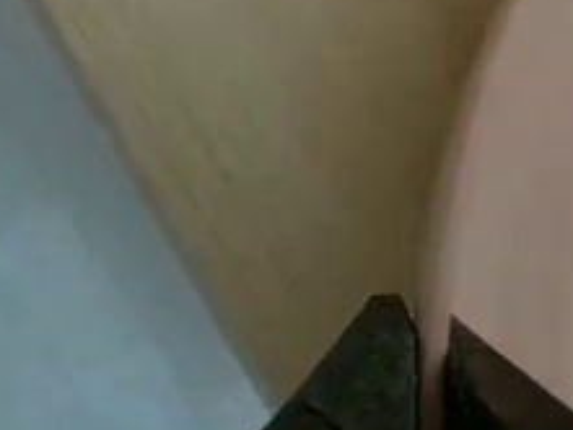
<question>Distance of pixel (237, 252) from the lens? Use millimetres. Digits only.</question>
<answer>116</answer>
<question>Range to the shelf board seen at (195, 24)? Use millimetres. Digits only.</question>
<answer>109</answer>
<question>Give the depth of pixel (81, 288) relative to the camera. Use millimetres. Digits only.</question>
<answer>256</answer>
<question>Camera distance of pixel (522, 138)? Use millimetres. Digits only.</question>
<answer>114</answer>
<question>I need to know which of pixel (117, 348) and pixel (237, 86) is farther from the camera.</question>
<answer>pixel (117, 348)</answer>
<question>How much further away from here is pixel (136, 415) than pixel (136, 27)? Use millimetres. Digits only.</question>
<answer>161</answer>
